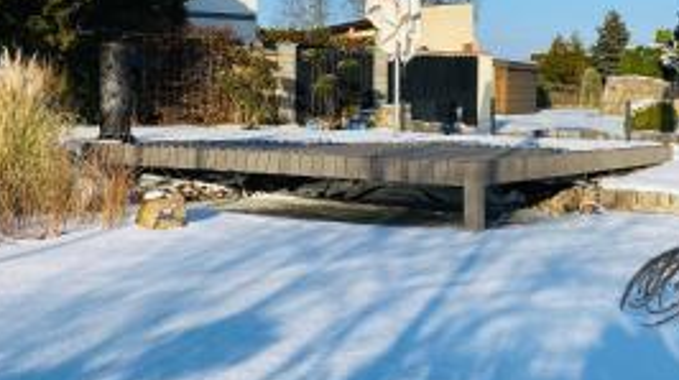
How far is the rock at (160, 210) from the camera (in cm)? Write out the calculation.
Endpoints: (135, 214), (186, 213)
Physical size ≈ 34.5 cm
Apparent size = √((186 - 135)² + (214 - 213)²) = 51 px
Focal length ≈ 960 px
Distance from the camera = focal length · physical size / apparent size = 960 · 34.5 / 51 = 649.4 cm
